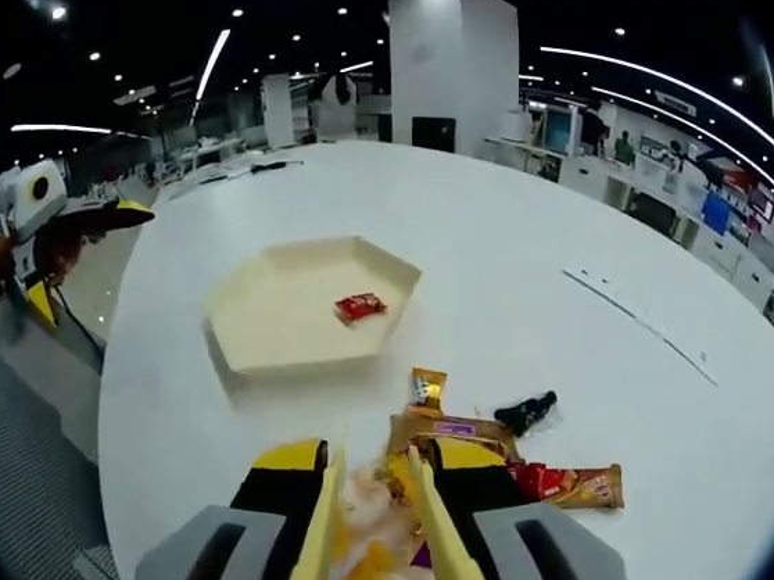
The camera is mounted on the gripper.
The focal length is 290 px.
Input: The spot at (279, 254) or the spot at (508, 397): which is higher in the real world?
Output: The spot at (279, 254)
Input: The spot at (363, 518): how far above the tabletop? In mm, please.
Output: 17 mm
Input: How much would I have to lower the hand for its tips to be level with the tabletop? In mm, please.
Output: 63 mm
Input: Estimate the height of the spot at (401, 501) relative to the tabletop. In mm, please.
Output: 18 mm
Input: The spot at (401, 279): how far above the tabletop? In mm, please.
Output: 18 mm
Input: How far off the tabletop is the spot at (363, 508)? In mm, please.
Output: 18 mm
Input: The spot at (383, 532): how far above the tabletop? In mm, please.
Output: 16 mm
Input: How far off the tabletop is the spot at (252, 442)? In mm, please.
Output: 0 mm
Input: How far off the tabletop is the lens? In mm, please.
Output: 187 mm
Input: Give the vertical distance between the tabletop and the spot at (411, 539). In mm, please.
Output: 15 mm
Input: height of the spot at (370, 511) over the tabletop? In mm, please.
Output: 18 mm
